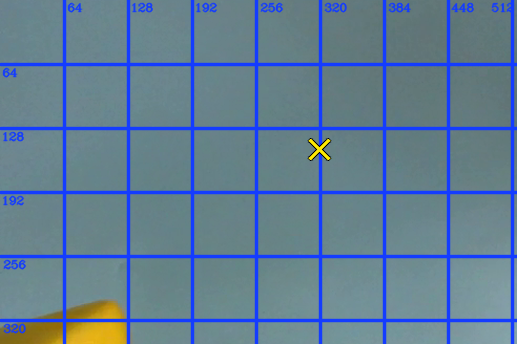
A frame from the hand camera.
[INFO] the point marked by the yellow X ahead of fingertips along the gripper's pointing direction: 1.5 in
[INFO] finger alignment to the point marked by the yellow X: Left by 0.1 in, up by 1.0 in
